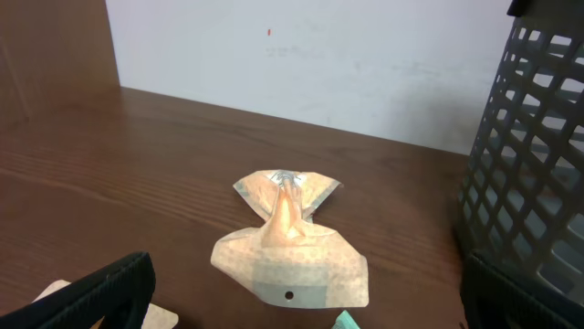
remaining stroke from fingertips to the twisted cream packet	0.13 metres
